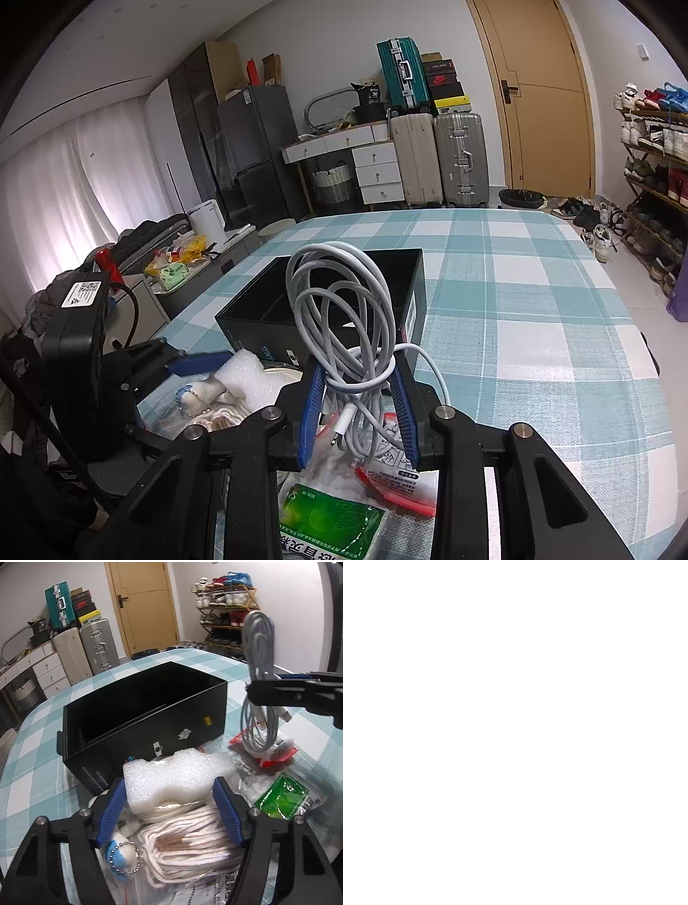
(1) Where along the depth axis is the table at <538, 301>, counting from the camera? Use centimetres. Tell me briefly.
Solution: Roughly 25.0 centimetres.
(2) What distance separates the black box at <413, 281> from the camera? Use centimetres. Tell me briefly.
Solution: Looks like 20.3 centimetres.
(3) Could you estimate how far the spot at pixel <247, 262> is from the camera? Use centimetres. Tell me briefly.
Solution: Its depth is about 54.1 centimetres.
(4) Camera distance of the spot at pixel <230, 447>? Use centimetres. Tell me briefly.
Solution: Close to 6.5 centimetres.
